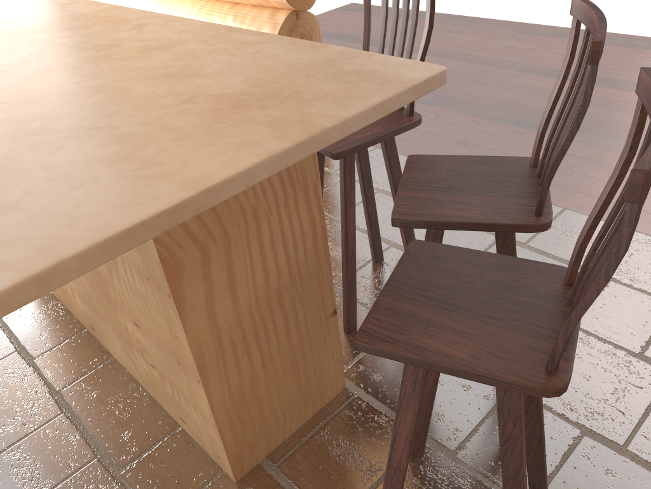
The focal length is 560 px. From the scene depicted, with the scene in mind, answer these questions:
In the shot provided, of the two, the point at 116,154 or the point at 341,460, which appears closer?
the point at 116,154

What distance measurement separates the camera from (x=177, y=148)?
1.10 meters

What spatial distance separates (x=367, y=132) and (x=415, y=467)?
1.16 m

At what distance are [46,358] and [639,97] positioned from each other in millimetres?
2444

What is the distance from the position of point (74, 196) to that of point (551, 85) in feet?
14.0

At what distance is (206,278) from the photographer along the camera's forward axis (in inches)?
58.4

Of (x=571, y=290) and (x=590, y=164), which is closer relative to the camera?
(x=571, y=290)

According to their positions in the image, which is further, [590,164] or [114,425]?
[590,164]

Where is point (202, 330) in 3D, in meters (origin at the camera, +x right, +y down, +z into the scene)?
(-0.34, 0.24, 1.54)

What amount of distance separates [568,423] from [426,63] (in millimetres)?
1347

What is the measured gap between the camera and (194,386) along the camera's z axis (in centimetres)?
168

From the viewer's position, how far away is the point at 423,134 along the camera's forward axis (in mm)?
3946

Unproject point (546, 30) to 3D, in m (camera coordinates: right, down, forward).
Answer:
(2.19, -2.12, 5.58)

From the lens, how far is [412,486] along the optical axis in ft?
5.97

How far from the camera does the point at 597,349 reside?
2.20 metres

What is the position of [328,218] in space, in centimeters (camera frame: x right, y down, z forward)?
(2, -15, 318)

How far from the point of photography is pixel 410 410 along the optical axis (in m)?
1.35

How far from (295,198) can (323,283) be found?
357 mm

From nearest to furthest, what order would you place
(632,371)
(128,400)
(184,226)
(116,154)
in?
(116,154), (184,226), (632,371), (128,400)

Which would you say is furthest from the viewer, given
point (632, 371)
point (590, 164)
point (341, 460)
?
point (590, 164)

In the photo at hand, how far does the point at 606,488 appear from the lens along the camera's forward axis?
5.73 feet

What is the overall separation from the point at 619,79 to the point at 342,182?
3.33 meters

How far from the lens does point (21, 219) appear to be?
930 millimetres
